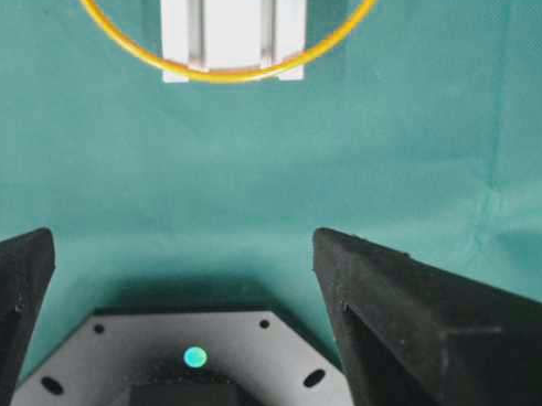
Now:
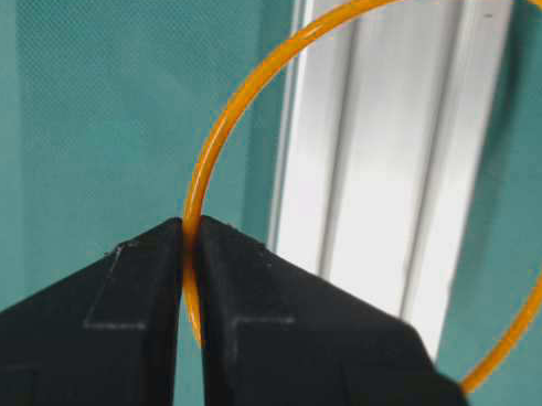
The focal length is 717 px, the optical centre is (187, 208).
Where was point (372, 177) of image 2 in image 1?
out of view
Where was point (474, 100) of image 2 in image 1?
out of view
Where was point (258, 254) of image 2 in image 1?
on the gripper
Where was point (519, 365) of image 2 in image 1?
[394, 74]
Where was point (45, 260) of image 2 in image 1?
out of view
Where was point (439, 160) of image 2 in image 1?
out of view
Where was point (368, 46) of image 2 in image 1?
out of view
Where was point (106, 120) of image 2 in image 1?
out of view
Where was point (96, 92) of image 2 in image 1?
out of view
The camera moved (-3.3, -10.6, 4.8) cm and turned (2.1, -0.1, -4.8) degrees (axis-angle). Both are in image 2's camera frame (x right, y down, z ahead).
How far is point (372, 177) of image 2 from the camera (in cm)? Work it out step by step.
Match in image 1: out of view, so can't triangulate
Estimated depth ≈ 22.9 cm
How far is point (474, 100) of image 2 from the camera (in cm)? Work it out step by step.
Match in image 1: out of view, so can't triangulate
Estimated depth ≈ 21.7 cm
